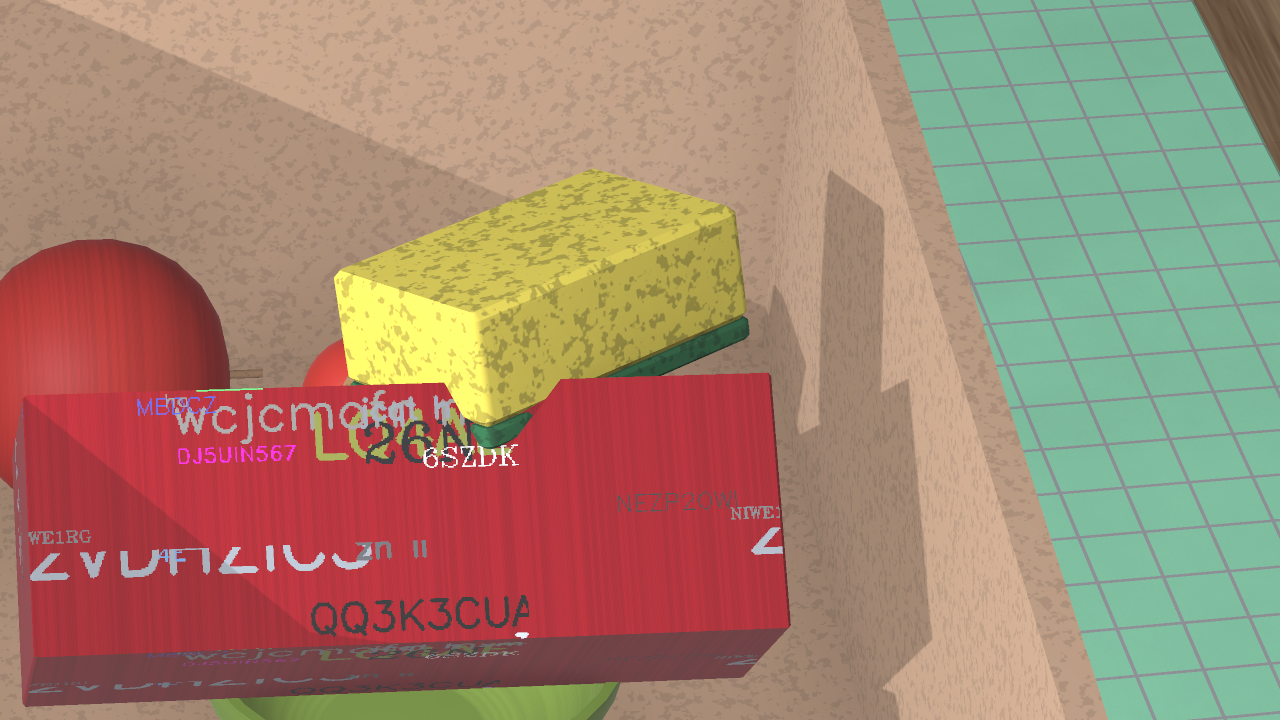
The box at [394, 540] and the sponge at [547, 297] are 0.08 m apart.
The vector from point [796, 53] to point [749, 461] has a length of 0.22 m.
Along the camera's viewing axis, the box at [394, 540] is 1.35 m out.
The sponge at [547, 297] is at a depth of 1.36 m.
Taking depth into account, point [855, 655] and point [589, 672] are 0.12 m apart.
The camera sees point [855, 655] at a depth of 1.50 m.
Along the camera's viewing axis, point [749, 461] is 1.37 m out.
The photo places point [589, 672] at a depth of 1.40 m.
